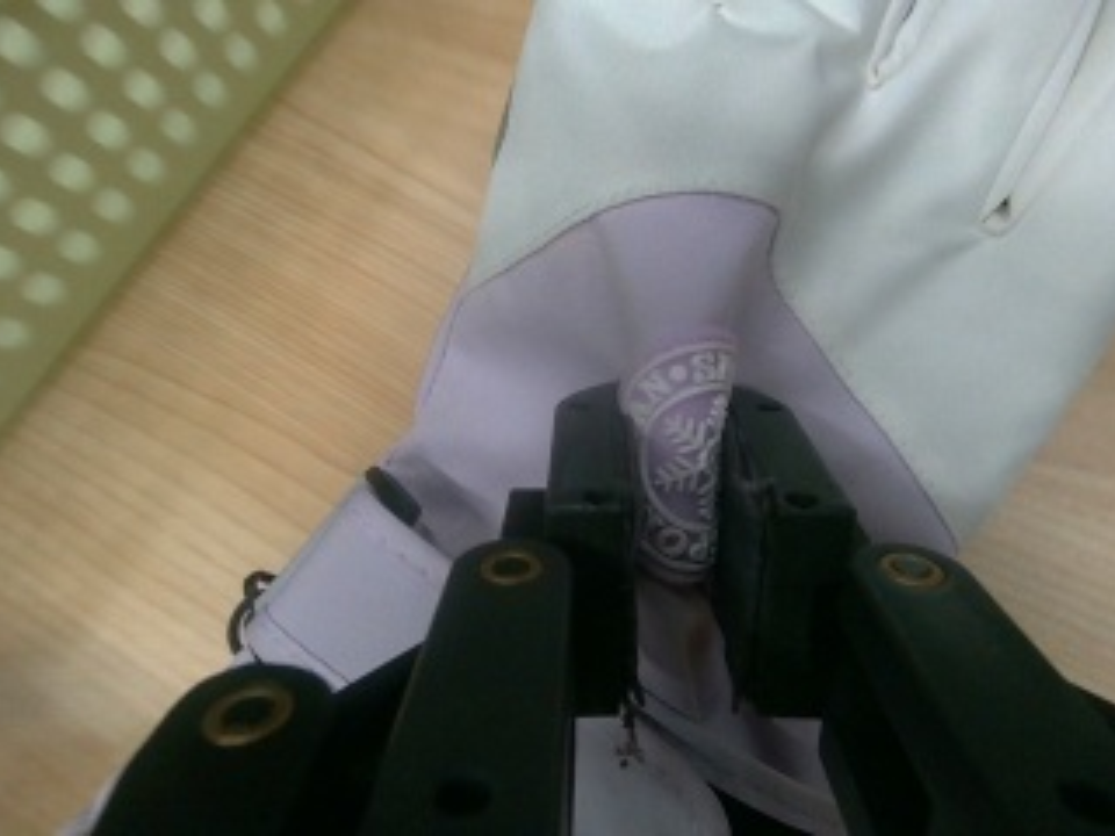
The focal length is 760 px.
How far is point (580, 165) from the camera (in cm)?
10.0
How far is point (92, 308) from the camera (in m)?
0.22
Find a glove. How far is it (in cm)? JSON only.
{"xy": [841, 200], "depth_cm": 9.9}
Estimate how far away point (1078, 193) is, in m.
0.10
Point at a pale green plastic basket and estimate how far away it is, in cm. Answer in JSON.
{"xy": [50, 113], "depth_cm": 18.5}
